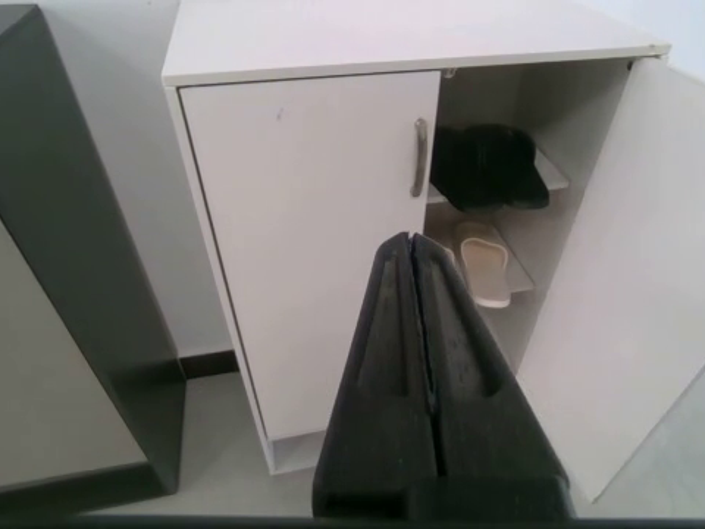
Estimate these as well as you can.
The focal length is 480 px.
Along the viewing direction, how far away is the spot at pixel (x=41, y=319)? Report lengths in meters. about 0.575 m
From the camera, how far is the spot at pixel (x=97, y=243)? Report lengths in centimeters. about 69.9 cm
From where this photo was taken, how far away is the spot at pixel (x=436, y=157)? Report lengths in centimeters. about 69.7 cm
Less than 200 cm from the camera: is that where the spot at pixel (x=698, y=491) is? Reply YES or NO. YES
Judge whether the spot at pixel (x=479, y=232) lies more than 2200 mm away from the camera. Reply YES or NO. NO
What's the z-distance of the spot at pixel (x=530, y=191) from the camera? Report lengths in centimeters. about 64.8 cm
